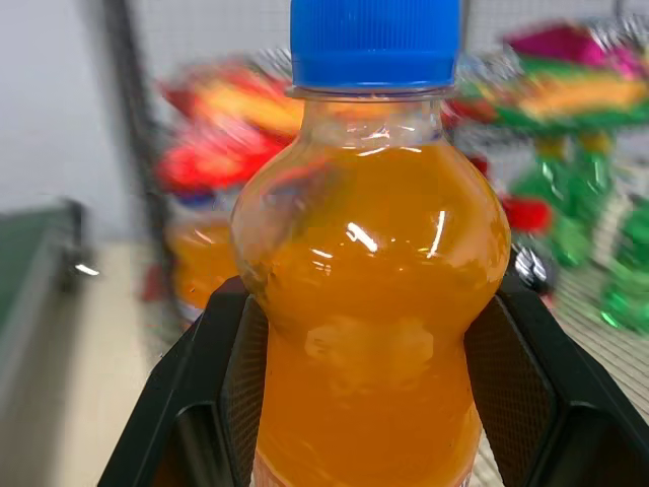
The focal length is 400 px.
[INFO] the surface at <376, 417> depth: 8 cm
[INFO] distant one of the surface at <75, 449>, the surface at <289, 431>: The surface at <75, 449>
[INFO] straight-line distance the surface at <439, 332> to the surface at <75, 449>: 32 cm
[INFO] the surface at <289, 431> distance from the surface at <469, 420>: 4 cm
